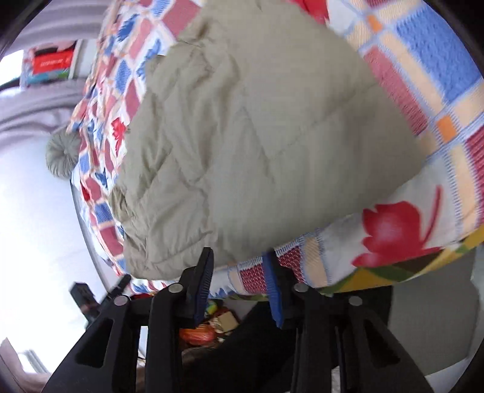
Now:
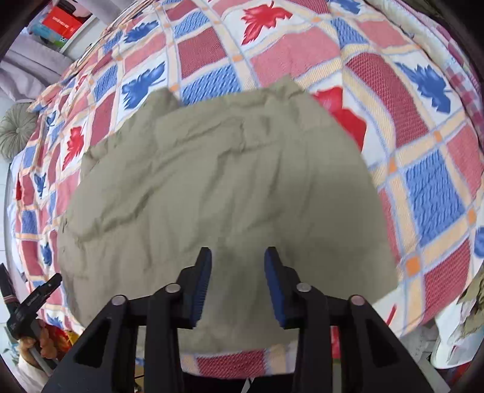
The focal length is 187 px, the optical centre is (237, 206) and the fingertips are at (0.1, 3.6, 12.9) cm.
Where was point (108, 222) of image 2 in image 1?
[151, 172]
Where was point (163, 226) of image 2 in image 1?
[183, 153]
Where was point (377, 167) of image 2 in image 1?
[354, 29]
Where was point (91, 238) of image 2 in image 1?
[143, 193]
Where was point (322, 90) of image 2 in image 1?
out of view
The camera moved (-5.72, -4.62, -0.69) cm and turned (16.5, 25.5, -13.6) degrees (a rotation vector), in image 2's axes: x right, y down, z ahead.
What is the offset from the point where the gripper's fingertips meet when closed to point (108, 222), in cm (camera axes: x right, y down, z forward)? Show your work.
Same point in image 1: (151, 172)
Lens distortion: too large to triangulate
Depth by eye ≈ 18.4 cm
Right of the camera ≈ -15.3 cm
Down from the camera ≈ 1.9 cm
From the fingertips = (right, down, depth) - fingertips = (-15.3, 1.9, 18.4) - (0.1, 3.6, 12.9) = (-15.4, -1.7, 5.5) cm
Between the fingers? no
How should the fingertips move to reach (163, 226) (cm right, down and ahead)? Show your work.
Same point in image 1: (183, 153)
Lens distortion: small
Without the rotation = (183, 153) rotated by (-16.5, -25.5, 13.6) degrees = (90, 178)
Shift in x = 90 - 163 = -73 px
Pixels from centre = 90 - 237 = -147 px
Depth = (focal length * move right - pixels from centre * move ahead) / shift = (187 * (-5.72) - (-147) * (-0.69)) / (-73) = (-1069.64 - 101.43) / (-73) = -1171.07 / (-73) = 16.0 cm
Right of the camera ≈ -6.7 cm
Down from the camera ≈ 1.8 cm
From the fingertips = (right, down, depth) - fingertips = (-6.7, 1.8, 16.0) - (0.1, 3.6, 12.9) = (-6.8, -1.8, 3.1) cm
Between the fingers? no
